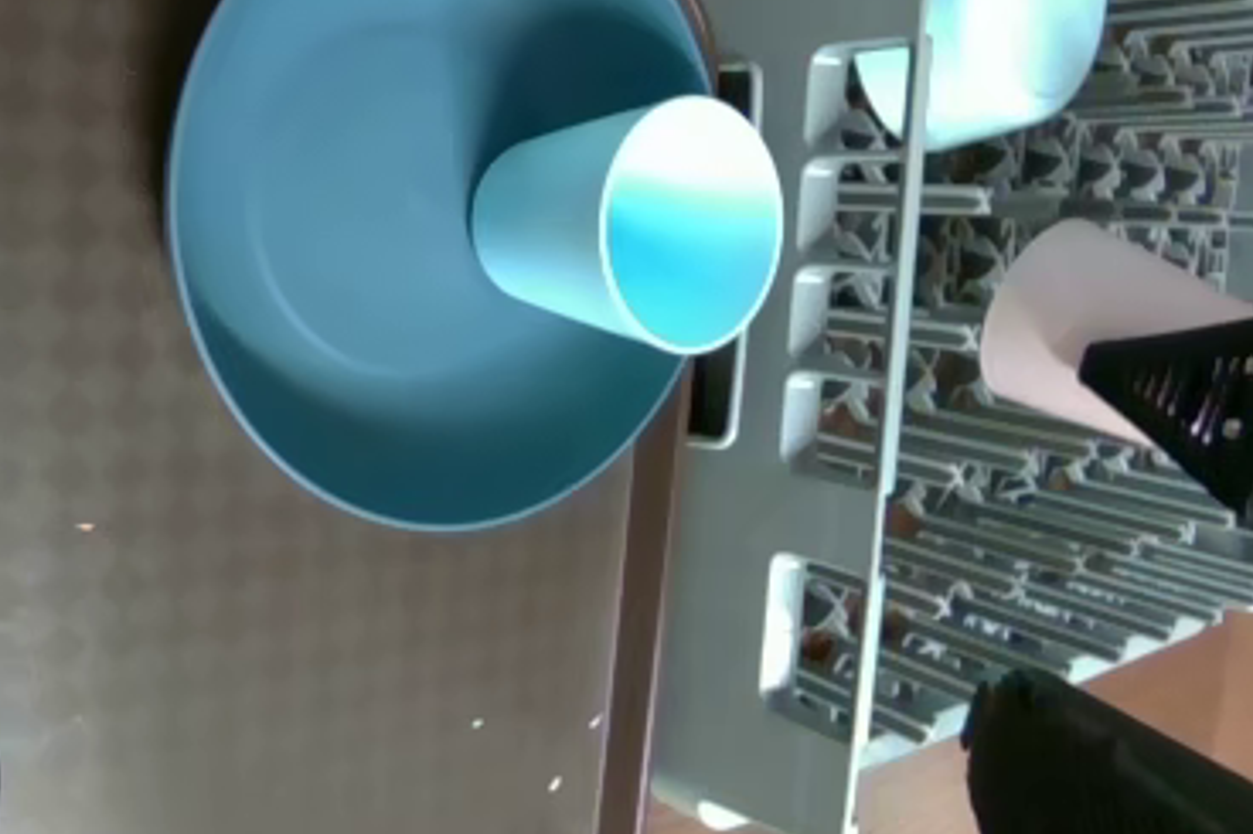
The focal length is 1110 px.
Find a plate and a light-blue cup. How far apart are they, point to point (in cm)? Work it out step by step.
Plate: pixel (451, 18), depth ≈ 37.4 cm
Light-blue cup: pixel (566, 205), depth ≈ 33.0 cm
Offset across the image ≈ 7.7 cm
Depth offset = 37.4 − 33.0 = 4.4 cm
Total distance = √(offset across the image² + depth offset²) = √(7.7² + 4.4²) = 8.9 cm
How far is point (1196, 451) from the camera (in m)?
0.36
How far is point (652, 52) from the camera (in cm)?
38.0
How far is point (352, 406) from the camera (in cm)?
36.9
